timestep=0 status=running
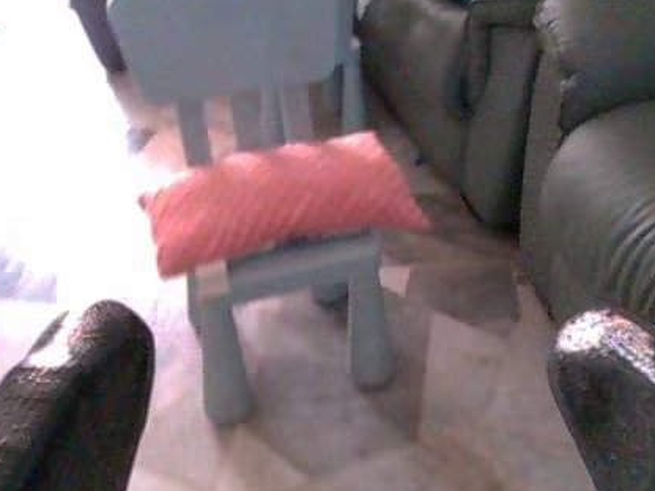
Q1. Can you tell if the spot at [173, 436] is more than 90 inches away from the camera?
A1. No

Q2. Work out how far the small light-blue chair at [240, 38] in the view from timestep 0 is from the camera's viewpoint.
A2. 42.5 inches

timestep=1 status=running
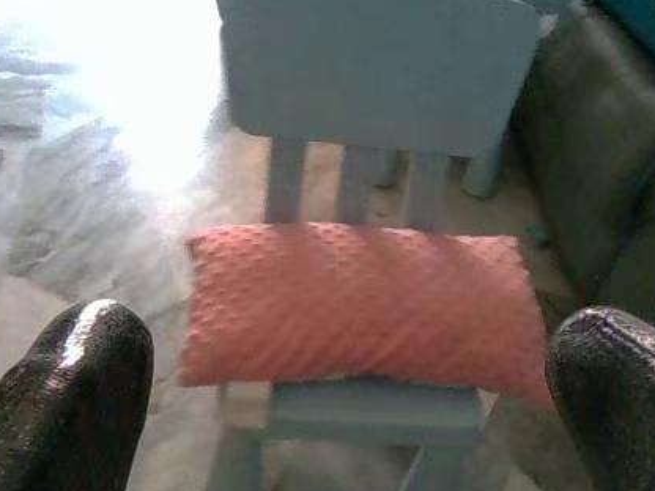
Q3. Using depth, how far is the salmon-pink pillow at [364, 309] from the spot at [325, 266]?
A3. 3.0 inches

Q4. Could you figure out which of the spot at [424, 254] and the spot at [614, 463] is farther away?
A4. The spot at [424, 254]

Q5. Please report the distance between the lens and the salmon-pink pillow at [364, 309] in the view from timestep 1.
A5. 27.9 inches

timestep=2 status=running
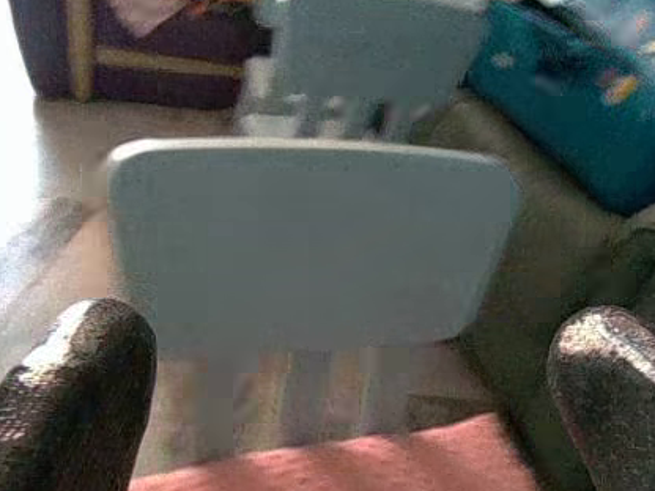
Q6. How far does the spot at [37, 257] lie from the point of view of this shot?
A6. 53.0 inches

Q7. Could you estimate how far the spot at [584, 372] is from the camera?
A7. 3.7 inches

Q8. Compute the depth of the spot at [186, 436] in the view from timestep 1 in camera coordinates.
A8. 38.7 inches

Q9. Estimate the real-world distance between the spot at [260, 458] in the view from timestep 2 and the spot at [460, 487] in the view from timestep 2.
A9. 7.7 inches

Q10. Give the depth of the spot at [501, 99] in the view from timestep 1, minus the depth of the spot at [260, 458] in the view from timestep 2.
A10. 8.0 inches

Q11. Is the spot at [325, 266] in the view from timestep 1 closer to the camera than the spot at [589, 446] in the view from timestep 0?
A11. No

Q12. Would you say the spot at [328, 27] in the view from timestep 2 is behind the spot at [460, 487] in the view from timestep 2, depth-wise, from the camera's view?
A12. Yes

